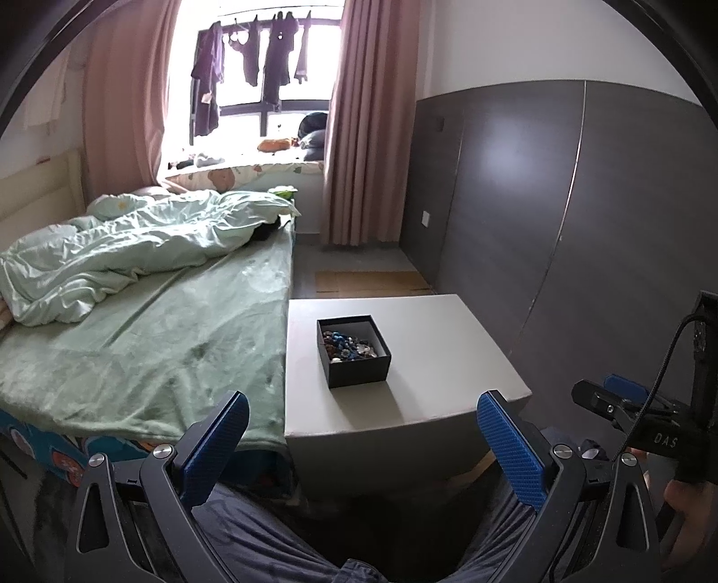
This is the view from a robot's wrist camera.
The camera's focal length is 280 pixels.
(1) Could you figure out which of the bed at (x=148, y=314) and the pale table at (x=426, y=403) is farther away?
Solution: bed
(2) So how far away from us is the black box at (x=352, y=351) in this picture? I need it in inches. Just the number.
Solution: 19
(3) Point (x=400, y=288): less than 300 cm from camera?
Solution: yes
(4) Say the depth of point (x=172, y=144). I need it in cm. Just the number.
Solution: 179
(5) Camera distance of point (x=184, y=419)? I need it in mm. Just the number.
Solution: 343
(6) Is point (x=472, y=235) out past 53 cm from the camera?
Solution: yes
